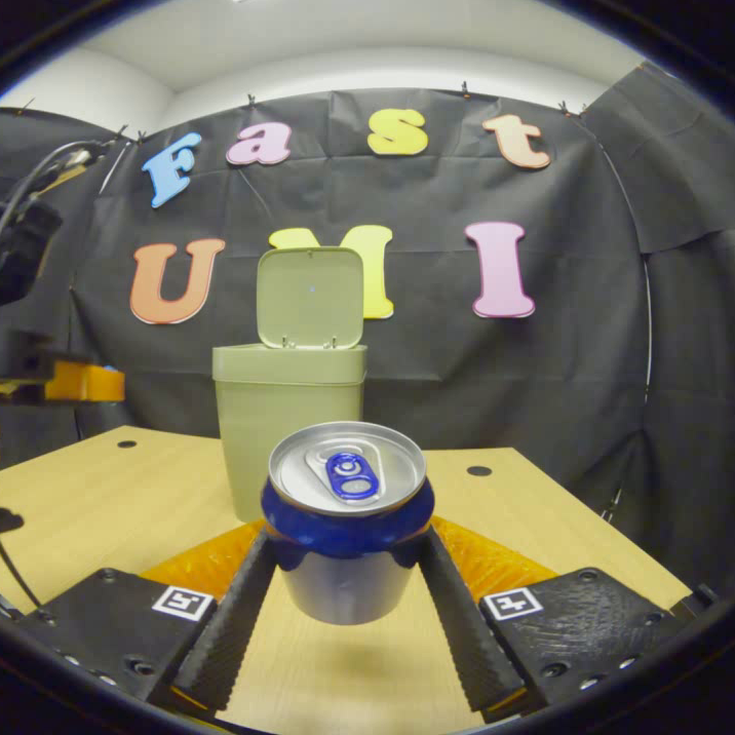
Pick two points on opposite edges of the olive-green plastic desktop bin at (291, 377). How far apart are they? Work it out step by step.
True size ~ 18.6 cm
Edge pixels: (216, 386), (363, 382)
Apparent size = sqrt((363 - 216)**2 + (386 - 382)**2) = 147 px
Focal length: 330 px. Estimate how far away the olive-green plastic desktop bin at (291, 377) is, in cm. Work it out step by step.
Distance = focal length * true size / apparent size = 330 * 18.6 / 147 = 41.8 cm
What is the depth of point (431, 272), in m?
0.805
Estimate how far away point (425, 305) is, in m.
0.814
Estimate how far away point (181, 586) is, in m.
0.071
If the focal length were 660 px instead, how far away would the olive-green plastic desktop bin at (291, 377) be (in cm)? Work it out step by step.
Distance = focal length * true size / apparent size = 660 * 18.6 / 147 = 83.5 cm
